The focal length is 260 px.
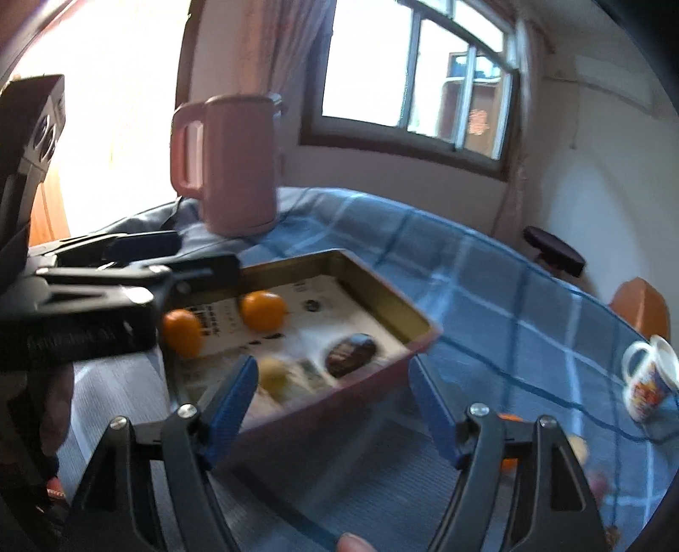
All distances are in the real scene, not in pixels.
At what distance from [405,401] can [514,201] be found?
241.5 centimetres

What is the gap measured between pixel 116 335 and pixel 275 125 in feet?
1.293

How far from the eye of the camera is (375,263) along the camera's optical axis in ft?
1.173

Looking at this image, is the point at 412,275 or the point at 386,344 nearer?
the point at 386,344

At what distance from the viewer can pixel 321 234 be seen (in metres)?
0.404

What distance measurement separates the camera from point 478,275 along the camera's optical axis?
326 mm

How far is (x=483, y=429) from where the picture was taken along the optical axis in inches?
2.40

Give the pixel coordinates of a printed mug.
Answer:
(649, 377)

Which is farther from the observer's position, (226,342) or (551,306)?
(551,306)

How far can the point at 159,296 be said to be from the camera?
78 mm

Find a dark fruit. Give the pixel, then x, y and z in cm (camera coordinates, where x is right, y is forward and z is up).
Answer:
(351,348), at (1.4, 18.8, -4.3)

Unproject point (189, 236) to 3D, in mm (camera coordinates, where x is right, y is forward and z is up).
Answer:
(-234, 378, 90)

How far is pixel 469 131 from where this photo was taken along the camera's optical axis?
1.495m

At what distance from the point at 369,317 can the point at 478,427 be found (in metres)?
0.204

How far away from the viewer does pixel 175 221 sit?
14.66 inches

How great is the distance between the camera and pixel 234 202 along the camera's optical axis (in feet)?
1.212

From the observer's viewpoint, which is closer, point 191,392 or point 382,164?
point 191,392

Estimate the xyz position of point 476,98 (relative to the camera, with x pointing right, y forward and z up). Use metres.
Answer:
(1.098, 1.333, 1.454)

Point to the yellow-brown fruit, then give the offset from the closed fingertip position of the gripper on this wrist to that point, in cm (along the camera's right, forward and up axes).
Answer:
(276, 375), offset (-4.1, 4.8, -2.4)
